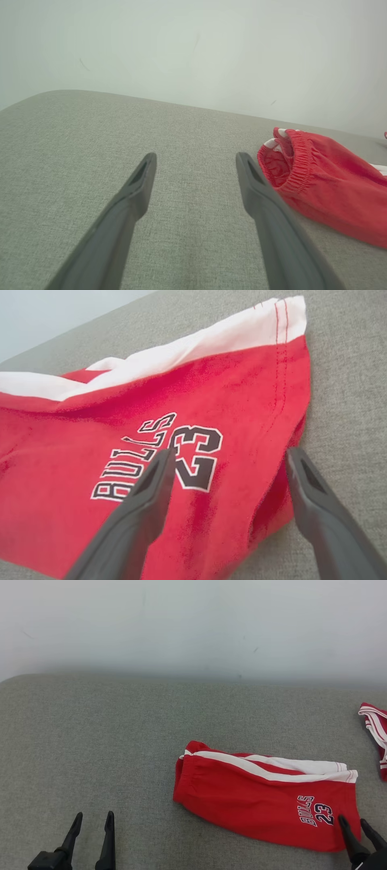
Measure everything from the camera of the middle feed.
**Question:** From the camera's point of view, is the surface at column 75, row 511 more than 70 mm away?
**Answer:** yes

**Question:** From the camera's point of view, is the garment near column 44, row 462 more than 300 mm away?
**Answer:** no

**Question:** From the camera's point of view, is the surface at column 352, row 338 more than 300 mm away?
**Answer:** no

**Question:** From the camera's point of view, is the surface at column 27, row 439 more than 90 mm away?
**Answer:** yes

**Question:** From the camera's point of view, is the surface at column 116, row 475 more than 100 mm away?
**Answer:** yes

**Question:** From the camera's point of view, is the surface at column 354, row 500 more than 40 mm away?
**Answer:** yes

